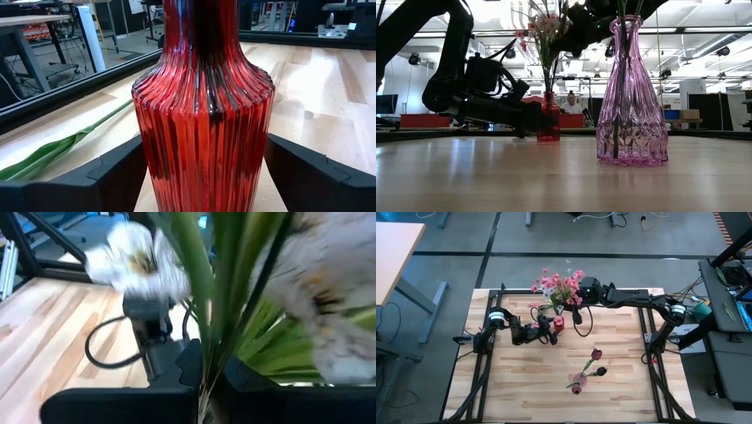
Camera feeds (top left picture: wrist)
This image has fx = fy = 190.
what move, relative to the hand itself, reaches the red ribbed vase near (203, 118)
A. 0.2 inches left, 1.3 inches up, 1.6 inches back
B. 0.2 inches left, 1.3 inches down, 1.6 inches back
A
